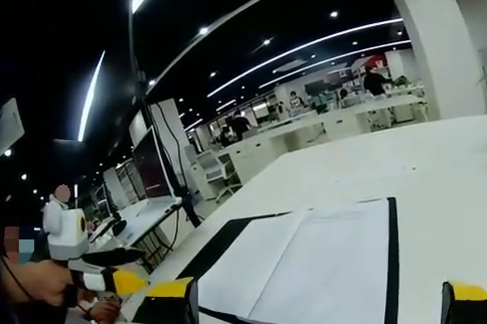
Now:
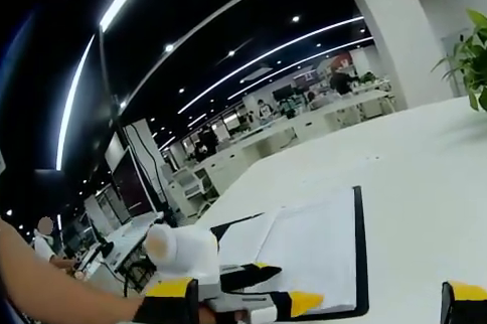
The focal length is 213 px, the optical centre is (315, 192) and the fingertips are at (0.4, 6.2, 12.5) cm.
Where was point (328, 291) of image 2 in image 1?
[354, 312]
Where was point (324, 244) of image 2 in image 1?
[354, 258]
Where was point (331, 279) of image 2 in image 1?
[359, 299]
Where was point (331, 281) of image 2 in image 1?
[359, 301]
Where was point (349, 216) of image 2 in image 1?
[383, 230]
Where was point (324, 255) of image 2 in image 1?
[353, 270]
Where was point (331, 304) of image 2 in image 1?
out of view
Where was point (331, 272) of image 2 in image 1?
[360, 291]
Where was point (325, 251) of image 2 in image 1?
[355, 266]
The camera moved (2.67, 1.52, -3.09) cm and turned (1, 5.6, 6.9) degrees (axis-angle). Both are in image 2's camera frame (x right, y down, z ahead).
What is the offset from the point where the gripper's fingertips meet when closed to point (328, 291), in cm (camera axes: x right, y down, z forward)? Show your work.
Same point in image 1: (354, 312)
Lens distortion: too large to triangulate
Estimated depth ~ 25.1 cm
Right of the camera ~ 1.7 cm
Down from the camera ~ 12.6 cm
From the fingertips = (right, down, depth) - fingertips = (1.7, 12.6, 25.1) - (0.4, 6.2, 12.5) = (1.3, 6.4, 12.6) cm
Between the fingers? no
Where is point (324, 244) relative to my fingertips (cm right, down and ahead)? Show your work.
Same point in image 1: (354, 258)
Lens distortion: too large to triangulate
Estimated depth ~ 34.2 cm
Right of the camera ~ 1.5 cm
Down from the camera ~ 8.5 cm
From the fingertips = (right, down, depth) - fingertips = (1.5, 8.5, 34.2) - (0.4, 6.2, 12.5) = (1.1, 2.3, 21.7) cm
Between the fingers? no
